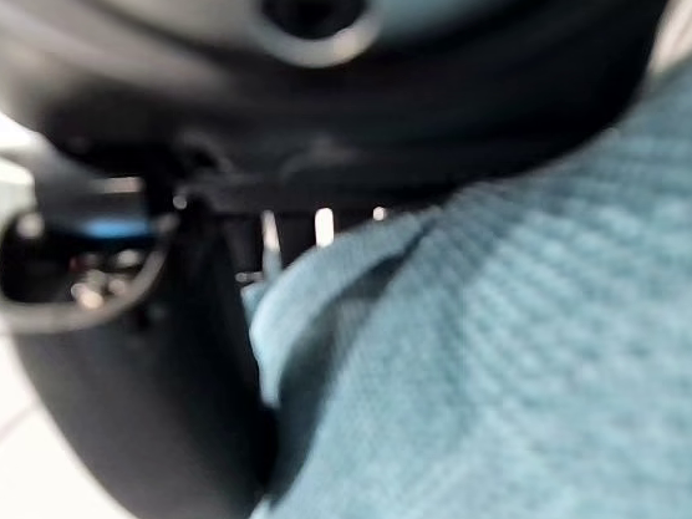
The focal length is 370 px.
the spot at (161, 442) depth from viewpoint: 6.2 centimetres.
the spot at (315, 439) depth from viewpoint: 7.2 centimetres.
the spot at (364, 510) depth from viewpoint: 6.7 centimetres.
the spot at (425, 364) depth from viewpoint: 6.2 centimetres.
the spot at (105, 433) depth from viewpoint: 6.0 centimetres.
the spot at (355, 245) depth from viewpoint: 7.8 centimetres.
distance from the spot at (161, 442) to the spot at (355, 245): 5.0 centimetres.
